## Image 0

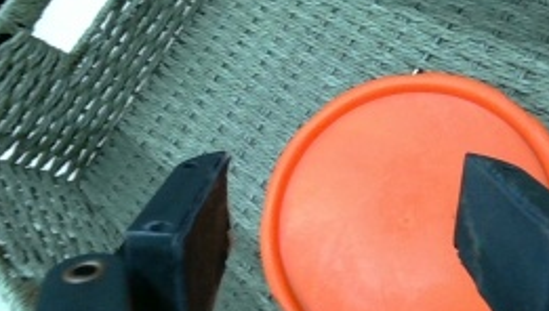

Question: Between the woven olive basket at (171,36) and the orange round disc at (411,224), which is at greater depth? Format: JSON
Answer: {"result": "woven olive basket"}

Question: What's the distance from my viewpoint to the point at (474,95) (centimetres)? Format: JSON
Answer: {"result_cm": 21.3}

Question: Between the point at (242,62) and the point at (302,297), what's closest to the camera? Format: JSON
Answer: {"result": "point at (302,297)"}

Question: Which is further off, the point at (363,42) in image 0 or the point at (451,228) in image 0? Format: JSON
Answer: {"result": "point at (363,42) in image 0"}

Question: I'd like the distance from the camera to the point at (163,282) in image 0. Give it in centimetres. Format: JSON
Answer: {"result_cm": 7.1}

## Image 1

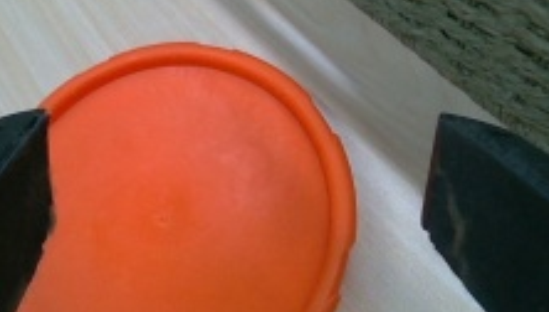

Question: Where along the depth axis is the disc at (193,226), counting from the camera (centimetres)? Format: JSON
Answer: {"result_cm": 20.8}

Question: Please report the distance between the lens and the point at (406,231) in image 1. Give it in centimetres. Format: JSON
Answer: {"result_cm": 20.8}

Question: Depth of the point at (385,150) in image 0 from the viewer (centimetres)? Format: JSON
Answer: {"result_cm": 23.4}

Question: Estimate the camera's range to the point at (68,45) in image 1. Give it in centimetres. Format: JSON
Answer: {"result_cm": 26.4}

